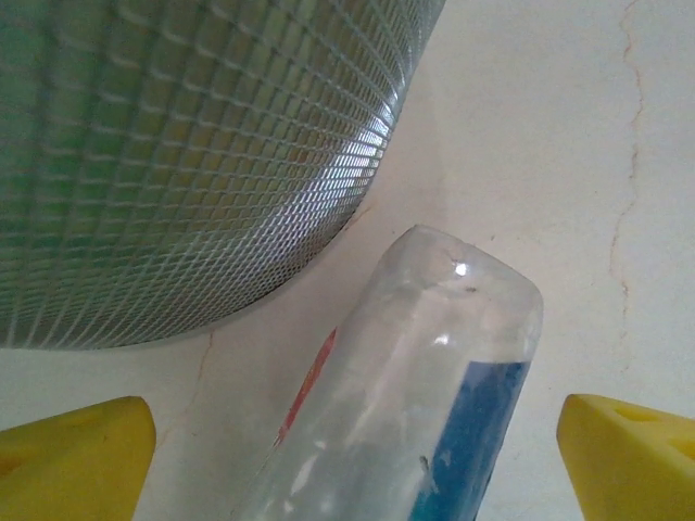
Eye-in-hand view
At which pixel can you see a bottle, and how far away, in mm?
(433, 357), 107 mm
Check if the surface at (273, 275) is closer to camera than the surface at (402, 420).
No.
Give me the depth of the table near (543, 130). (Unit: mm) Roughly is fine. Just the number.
188
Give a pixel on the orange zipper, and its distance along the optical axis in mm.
Not in frame.
